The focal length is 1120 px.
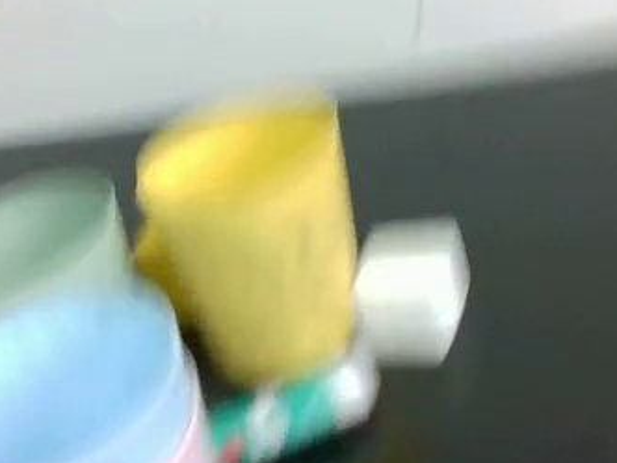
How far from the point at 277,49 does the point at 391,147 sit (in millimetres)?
124

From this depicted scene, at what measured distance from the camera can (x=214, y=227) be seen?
1.238 ft

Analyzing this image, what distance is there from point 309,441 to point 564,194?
0.17 meters

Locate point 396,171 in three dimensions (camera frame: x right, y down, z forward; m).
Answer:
(0.042, -0.028, 0.538)

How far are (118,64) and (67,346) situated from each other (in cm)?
37.9

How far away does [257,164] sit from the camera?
0.44 metres

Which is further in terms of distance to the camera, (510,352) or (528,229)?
(528,229)

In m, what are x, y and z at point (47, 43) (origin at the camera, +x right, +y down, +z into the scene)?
(-0.159, -0.115, 0.679)

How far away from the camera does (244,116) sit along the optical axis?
437 mm

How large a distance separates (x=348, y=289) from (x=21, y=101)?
364mm

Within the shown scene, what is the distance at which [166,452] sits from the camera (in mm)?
273

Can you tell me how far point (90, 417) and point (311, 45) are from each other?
14.19 inches

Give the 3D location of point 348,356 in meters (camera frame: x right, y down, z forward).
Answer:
(0.015, 0.047, 0.425)

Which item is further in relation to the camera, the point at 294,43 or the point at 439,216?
the point at 294,43

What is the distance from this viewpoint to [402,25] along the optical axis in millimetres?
625

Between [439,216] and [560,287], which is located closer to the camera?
[560,287]

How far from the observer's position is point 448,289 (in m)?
0.42

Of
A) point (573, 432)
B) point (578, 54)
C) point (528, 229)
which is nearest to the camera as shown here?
point (573, 432)

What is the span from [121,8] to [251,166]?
258 mm

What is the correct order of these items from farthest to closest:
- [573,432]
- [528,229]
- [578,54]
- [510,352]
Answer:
[578,54] > [528,229] > [510,352] > [573,432]

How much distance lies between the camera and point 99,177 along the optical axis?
619 mm

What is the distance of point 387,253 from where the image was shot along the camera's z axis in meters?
0.43

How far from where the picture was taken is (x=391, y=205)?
1.683 ft
